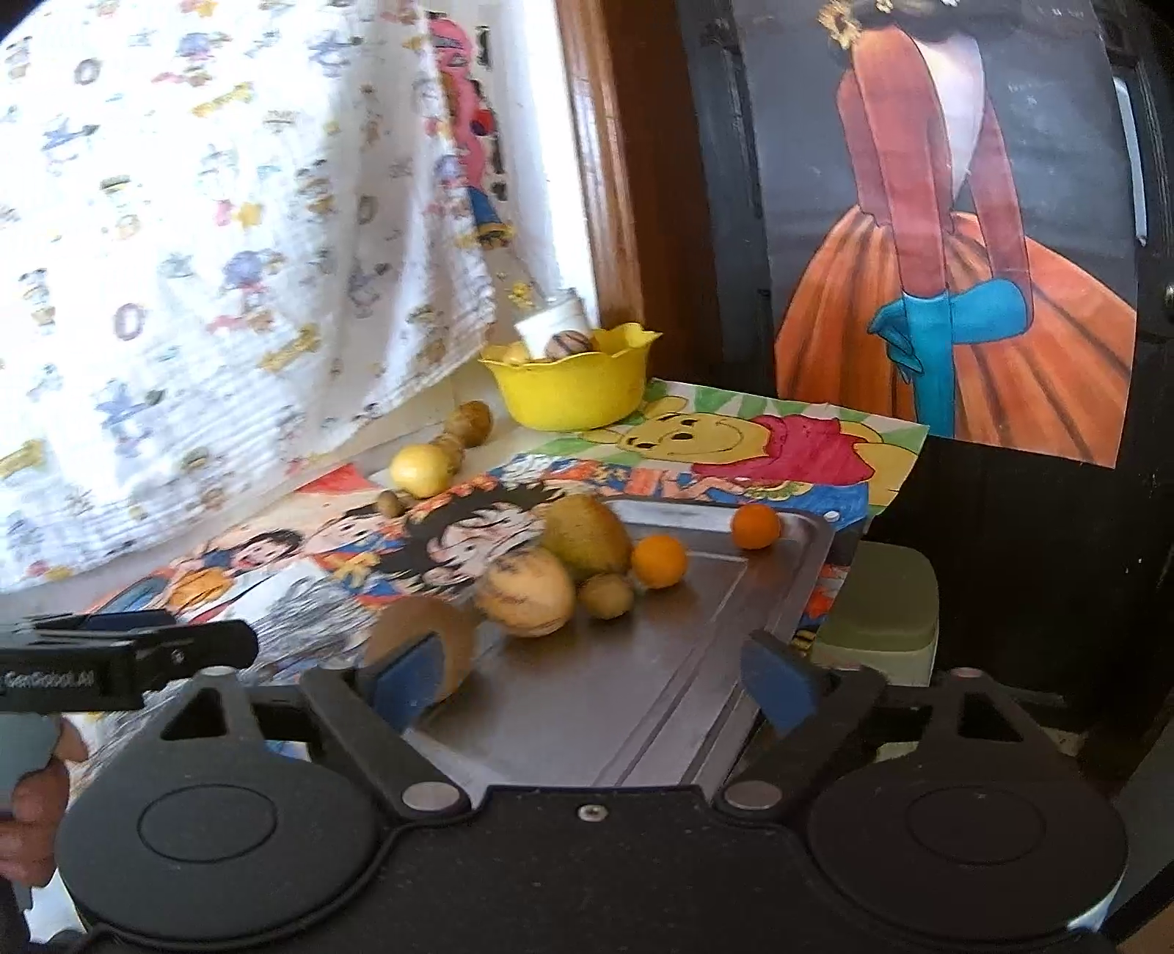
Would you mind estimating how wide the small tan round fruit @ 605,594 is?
32mm

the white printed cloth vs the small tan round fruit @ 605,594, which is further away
the white printed cloth

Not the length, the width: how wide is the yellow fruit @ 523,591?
53mm

